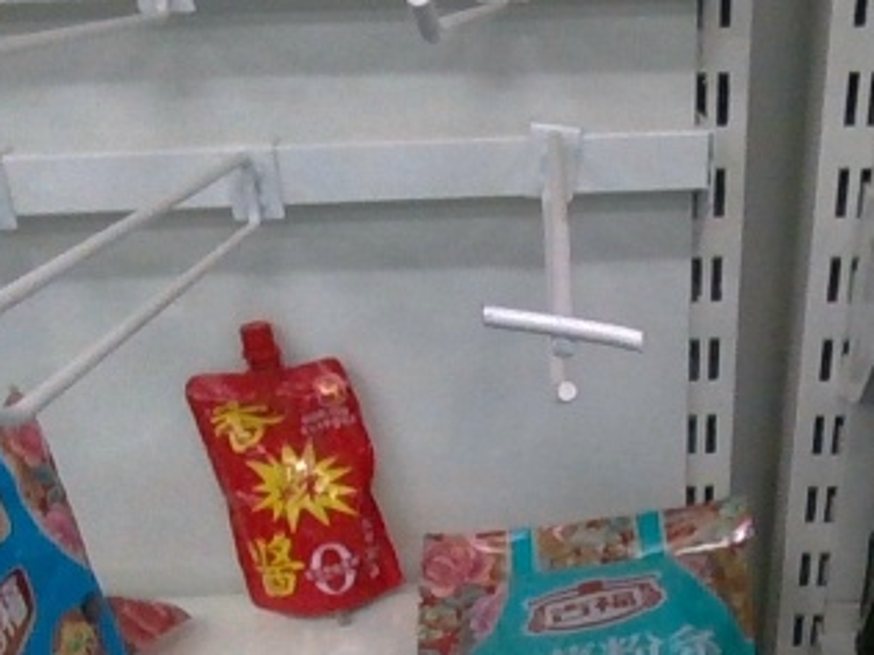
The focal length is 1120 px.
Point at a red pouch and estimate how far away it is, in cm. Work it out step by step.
Position in the image: (291, 451)
Opposite edges: (248, 323), (340, 613)
Size in the image = sqrt((340 - 248)^2 + (613 - 323)^2) = 304 px
Physical size: about 17.7 cm
Distance from the camera = focal length * physical size / size in the image = 1120 * 17.7 / 304 = 65.2 cm
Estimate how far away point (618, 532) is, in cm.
67.5
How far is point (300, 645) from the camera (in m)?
0.65
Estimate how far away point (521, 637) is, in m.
0.59
